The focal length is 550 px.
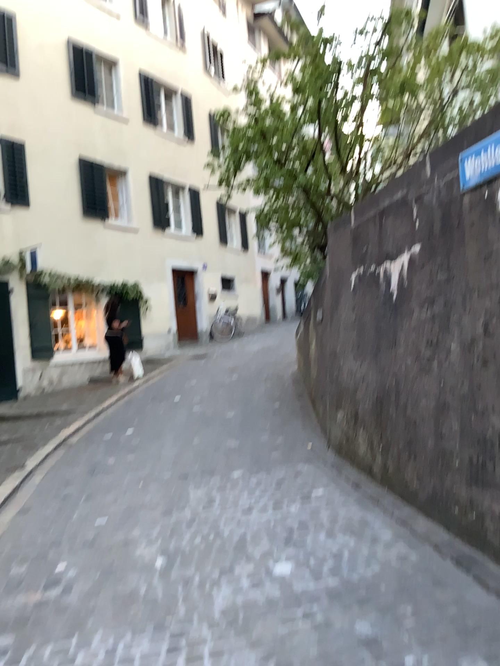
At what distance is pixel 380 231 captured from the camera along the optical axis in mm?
4164

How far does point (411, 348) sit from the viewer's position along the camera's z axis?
3.66m

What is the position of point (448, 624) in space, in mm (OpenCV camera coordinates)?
(874, 1313, 2434)

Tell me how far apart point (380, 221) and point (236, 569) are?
262 centimetres

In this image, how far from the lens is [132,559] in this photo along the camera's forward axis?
3.46 m

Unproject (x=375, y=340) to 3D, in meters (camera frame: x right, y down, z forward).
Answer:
(0.96, 0.11, 4.22)

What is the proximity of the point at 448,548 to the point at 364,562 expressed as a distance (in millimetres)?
462

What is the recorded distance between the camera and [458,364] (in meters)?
3.15

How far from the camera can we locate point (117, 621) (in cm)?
274

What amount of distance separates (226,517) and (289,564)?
910mm

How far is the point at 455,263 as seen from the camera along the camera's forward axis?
3.19 m

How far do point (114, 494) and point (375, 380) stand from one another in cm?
244

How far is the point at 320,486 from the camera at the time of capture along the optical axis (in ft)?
14.4

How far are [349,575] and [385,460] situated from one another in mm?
1151

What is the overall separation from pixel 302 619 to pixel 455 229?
2.22 m

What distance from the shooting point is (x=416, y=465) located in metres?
3.53

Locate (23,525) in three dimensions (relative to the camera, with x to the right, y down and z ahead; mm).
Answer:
(-1758, 1560, 4324)

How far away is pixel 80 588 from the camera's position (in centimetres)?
315
